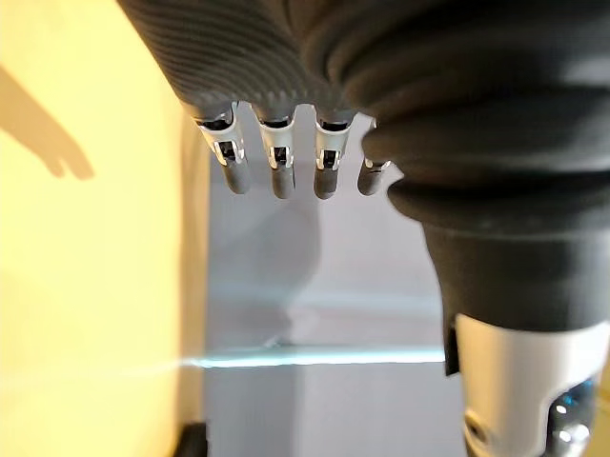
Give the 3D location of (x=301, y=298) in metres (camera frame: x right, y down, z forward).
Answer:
(-0.034, 0.183, 0.855)

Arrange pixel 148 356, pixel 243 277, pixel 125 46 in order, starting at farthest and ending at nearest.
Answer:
1. pixel 243 277
2. pixel 148 356
3. pixel 125 46

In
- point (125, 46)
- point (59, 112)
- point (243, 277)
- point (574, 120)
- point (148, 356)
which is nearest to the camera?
point (574, 120)

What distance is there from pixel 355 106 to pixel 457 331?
0.06m

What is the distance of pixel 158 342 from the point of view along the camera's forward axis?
281 mm

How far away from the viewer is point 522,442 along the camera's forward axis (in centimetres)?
5.4

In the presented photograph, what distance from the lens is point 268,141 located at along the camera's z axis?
0.467 ft

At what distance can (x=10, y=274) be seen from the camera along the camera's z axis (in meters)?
0.11

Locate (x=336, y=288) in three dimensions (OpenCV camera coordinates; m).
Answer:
(0.072, 0.157, 0.867)

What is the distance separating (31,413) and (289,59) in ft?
0.56

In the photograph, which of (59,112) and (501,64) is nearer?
(501,64)

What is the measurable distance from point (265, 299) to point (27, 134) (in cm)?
75.8

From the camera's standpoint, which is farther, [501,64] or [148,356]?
[148,356]

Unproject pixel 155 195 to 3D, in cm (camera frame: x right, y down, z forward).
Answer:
(-14.0, -3.7, 25.6)

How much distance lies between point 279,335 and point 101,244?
741 millimetres

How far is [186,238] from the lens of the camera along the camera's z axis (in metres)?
0.37

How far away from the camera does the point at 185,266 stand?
37.1cm

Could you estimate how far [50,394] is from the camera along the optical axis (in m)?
0.13

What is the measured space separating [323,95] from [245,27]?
29 mm

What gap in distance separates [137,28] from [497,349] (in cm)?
10.4

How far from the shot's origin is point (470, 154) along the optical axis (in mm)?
49

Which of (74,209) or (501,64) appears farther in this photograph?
(74,209)

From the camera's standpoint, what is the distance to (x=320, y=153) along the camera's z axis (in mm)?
138
